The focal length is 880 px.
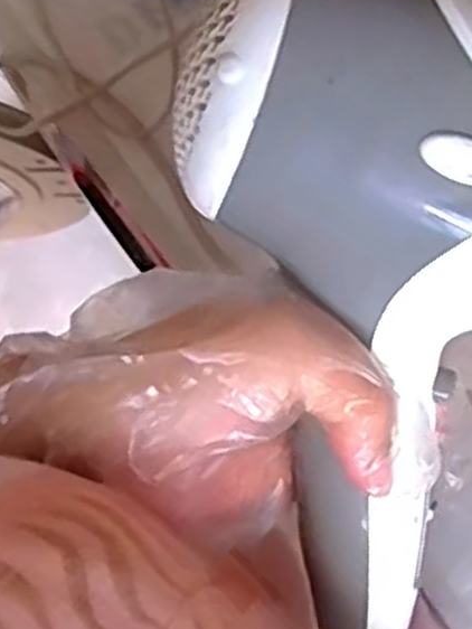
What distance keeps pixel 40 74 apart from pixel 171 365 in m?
0.31

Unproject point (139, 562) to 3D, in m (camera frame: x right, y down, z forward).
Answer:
(-0.022, 0.057, 0.208)

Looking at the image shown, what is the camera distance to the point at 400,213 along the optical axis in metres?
0.21

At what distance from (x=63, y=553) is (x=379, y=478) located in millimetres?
82

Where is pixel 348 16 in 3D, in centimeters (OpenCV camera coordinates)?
(2.7, -7.0, 20.4)

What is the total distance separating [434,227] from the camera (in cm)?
21.0

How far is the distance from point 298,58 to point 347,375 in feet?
0.26

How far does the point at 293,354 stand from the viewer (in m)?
0.22

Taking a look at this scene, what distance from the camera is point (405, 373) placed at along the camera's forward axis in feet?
0.78

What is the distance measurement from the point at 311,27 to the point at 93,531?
0.13 m

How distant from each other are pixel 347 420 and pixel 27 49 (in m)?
0.34

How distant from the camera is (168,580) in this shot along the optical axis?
210 millimetres

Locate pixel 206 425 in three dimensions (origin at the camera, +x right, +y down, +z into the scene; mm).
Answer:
(-7, 29, 230)

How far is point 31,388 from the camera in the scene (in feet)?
0.73

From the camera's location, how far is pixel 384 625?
261 millimetres

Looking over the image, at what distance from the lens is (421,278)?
0.721 ft

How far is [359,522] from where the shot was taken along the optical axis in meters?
0.25
